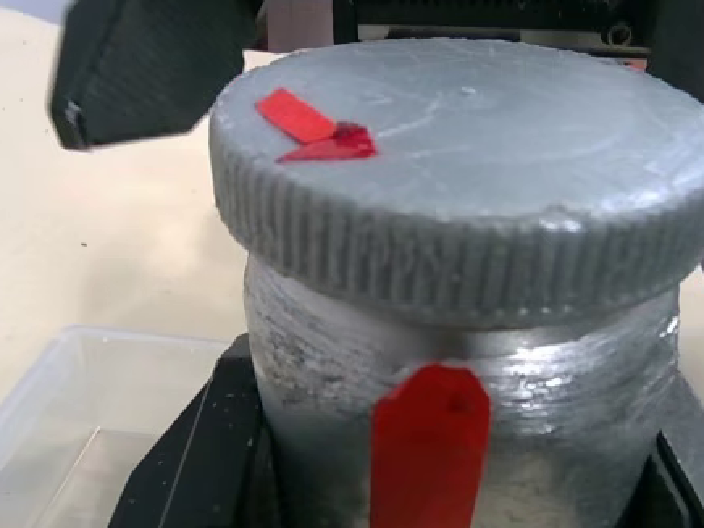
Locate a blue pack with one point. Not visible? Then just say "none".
none
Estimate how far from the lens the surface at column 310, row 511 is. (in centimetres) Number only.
6.7
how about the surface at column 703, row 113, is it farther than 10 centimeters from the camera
No.
